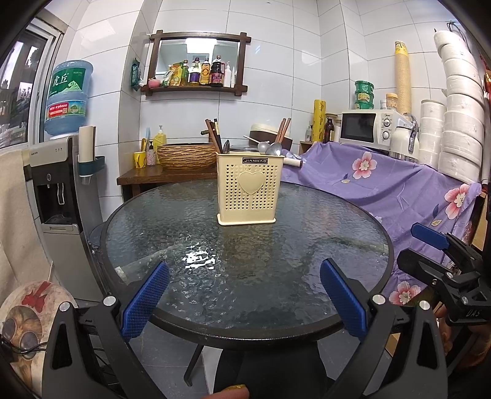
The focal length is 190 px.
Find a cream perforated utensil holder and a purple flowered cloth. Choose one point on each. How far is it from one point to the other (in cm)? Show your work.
Cream perforated utensil holder: pixel (249, 188), depth ≈ 39.4 cm
Purple flowered cloth: pixel (399, 187), depth ≈ 61.9 cm
Gap in the image plane ≈ 66.7 cm
Depth gap = 61.9 - 39.4 = 22.5 cm
Total distance = √(gap in the image plane² + depth gap²) = √(66.7² + 22.5²) = 70.4 cm
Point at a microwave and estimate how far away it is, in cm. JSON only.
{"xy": [368, 125], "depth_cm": 87.1}
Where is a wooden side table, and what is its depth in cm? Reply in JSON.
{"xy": [166, 176], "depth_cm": 88.6}
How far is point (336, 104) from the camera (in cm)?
120.8
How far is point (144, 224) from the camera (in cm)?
39.2
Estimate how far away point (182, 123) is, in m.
1.214
